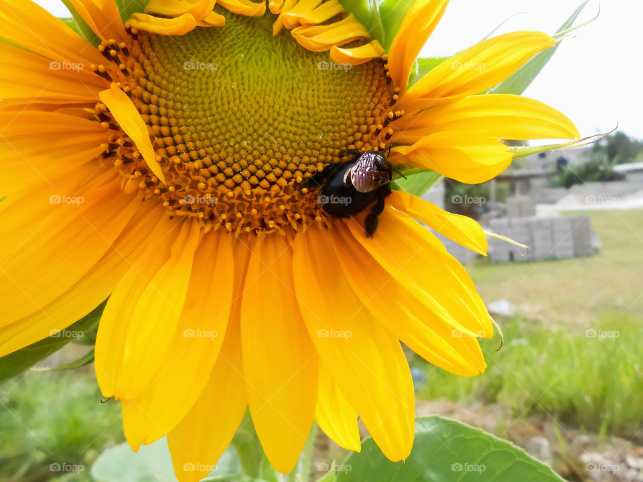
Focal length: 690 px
Question: What's your best estimate of how long the yellow petal located at (353, 345) is in mm?
Answer: Maybe 59 mm.

Question: How far should the jaws open to grab the yellow petal located at (353, 345) in mm?
Answer: Something like 18 mm.

Question: camera to the carpenter bee located at (354, 186) distance pls
Use mm.
Answer: Close to 161 mm.

